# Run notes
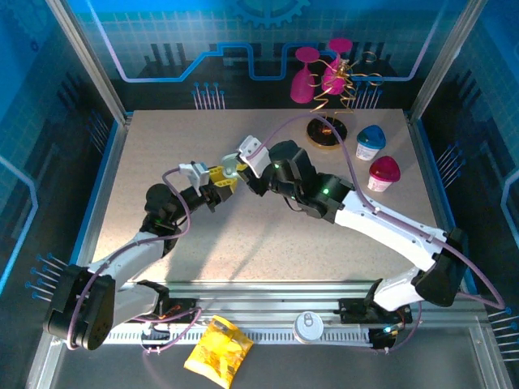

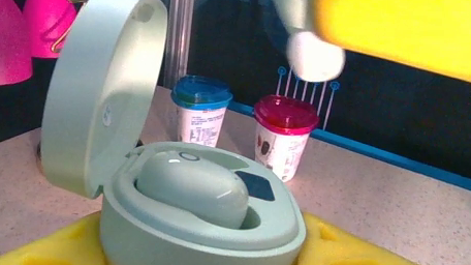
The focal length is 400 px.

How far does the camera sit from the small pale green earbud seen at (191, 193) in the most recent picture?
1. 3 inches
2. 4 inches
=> 1.
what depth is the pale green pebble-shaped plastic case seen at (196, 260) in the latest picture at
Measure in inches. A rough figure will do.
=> 2 inches
